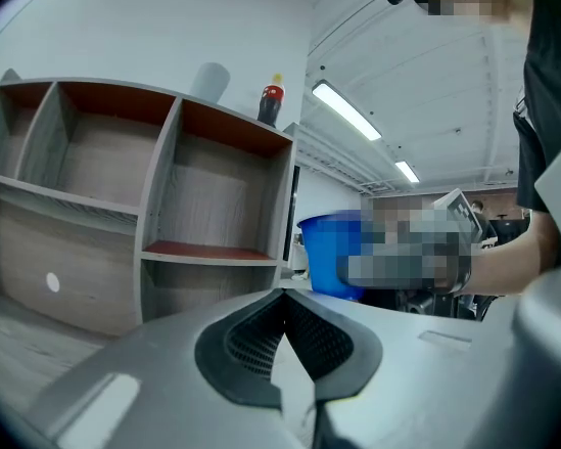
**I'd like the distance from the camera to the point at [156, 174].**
20.9 cm

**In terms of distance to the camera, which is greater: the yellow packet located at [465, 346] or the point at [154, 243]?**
No yellow packet in view, so I can't say.

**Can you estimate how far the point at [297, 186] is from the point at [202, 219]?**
352.1 cm

